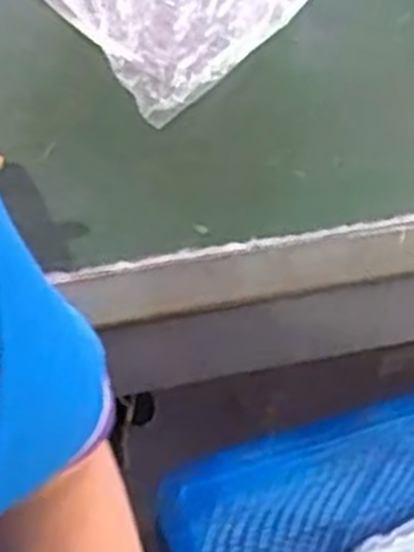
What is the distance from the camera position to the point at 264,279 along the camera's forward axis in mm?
700

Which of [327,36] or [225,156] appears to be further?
[327,36]

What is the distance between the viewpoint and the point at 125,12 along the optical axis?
2.778 feet

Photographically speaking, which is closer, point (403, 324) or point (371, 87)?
point (403, 324)

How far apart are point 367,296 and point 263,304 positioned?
0.089 metres

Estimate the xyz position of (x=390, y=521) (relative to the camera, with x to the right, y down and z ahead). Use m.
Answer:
(0.219, 0.293, 1.160)

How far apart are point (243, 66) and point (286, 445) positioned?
350 millimetres

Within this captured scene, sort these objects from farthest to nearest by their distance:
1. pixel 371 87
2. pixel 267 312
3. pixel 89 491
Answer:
pixel 371 87
pixel 267 312
pixel 89 491

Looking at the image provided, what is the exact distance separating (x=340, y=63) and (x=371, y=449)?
38.0cm

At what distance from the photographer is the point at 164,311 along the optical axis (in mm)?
674

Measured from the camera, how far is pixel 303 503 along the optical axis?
1.013 metres

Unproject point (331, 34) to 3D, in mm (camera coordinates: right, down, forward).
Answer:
(124, -241, 931)

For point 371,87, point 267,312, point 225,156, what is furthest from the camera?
point 371,87

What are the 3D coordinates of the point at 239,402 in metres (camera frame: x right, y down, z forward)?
(0.055, 0.215, 1.638)

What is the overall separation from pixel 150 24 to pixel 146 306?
0.972 ft

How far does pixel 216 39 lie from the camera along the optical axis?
854mm

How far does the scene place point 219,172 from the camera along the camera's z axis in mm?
785

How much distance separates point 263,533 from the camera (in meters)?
1.050

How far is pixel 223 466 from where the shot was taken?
2.790ft

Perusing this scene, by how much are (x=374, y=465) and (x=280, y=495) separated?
10.9 centimetres

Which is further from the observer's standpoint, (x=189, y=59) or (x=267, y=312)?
(x=189, y=59)

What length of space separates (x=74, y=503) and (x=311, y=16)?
66.8cm

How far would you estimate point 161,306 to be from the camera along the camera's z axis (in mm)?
676
